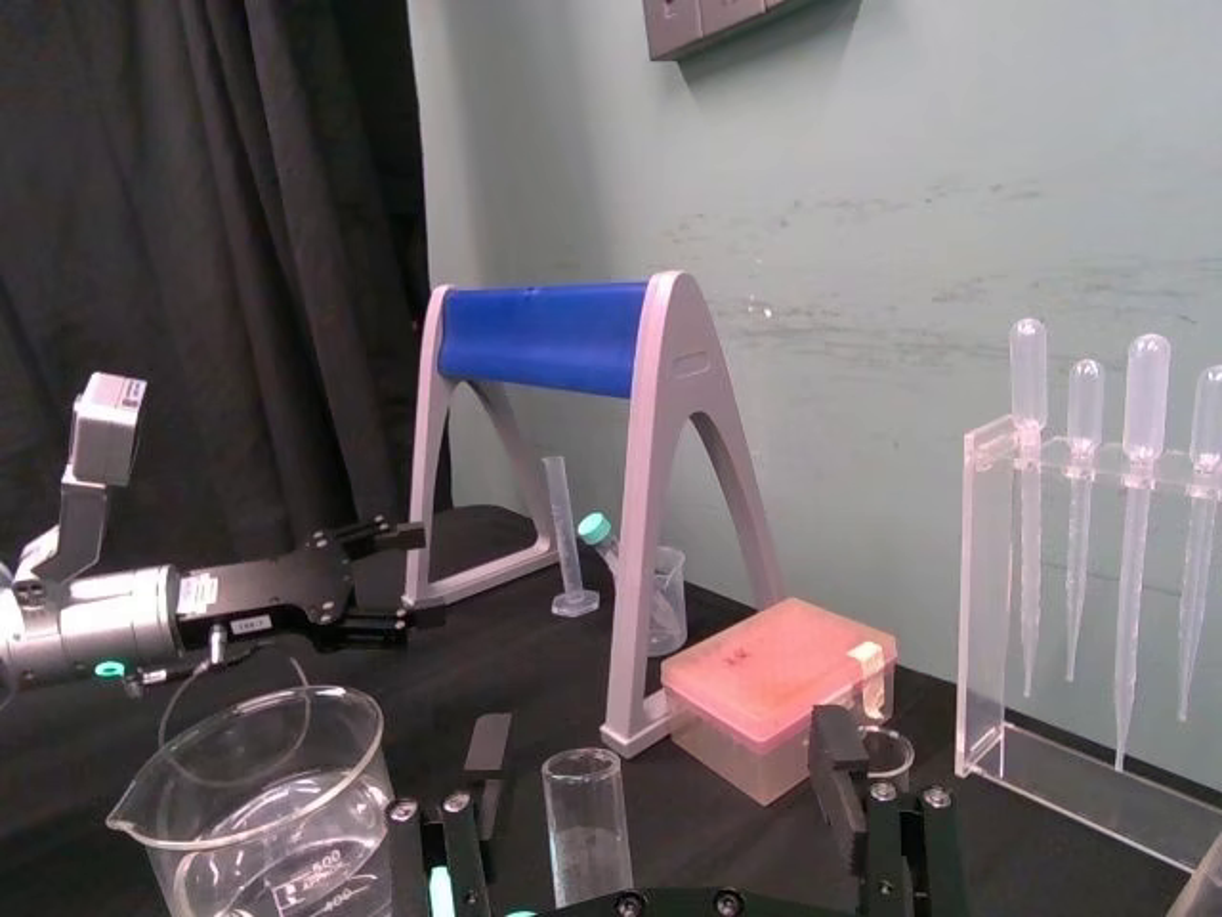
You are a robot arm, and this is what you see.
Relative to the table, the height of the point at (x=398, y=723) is 0.000 m.
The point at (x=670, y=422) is 0.193 m above the table.
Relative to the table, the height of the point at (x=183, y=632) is 0.113 m.
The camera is 0.296 m above the table.
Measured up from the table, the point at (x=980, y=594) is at 0.103 m.
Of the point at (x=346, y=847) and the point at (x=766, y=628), the point at (x=346, y=847) is higher.
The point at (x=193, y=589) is 0.131 m above the table.
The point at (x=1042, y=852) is 0.000 m above the table.
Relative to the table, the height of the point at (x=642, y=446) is 0.182 m.
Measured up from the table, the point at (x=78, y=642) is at 0.125 m.
